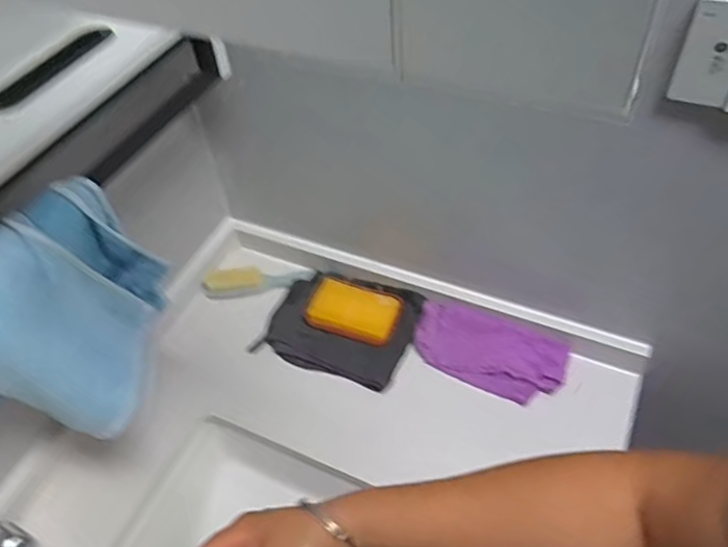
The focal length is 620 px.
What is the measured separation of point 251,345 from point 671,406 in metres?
0.515

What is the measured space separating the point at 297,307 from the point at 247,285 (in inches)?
3.55

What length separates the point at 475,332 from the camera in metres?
0.780

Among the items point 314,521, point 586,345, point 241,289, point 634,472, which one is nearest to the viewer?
point 634,472

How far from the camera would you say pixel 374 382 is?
75.7 cm

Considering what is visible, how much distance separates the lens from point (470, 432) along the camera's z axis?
72.5 cm

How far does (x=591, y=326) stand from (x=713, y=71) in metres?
0.337

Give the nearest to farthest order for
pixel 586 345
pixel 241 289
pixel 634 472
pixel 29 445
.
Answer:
pixel 634 472
pixel 29 445
pixel 586 345
pixel 241 289

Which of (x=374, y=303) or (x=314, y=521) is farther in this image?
(x=374, y=303)

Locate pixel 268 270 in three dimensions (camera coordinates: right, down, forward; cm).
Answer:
(-14.5, -0.4, 92.7)

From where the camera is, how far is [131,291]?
0.576 metres

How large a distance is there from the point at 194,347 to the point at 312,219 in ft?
0.783

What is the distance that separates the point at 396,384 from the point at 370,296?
12.3 cm

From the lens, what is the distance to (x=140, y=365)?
0.596m

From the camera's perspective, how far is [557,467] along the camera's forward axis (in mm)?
438

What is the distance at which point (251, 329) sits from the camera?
826 mm

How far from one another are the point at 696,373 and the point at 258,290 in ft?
1.819

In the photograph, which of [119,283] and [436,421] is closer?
[119,283]

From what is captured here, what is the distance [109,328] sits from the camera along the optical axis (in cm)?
53.3

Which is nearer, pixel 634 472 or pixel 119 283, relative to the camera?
pixel 634 472

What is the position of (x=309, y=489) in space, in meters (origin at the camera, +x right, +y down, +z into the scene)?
(-0.067, 0.265, 0.755)

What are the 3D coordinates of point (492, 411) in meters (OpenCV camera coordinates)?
(0.151, 0.162, 0.729)

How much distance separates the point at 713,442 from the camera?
28.81 inches
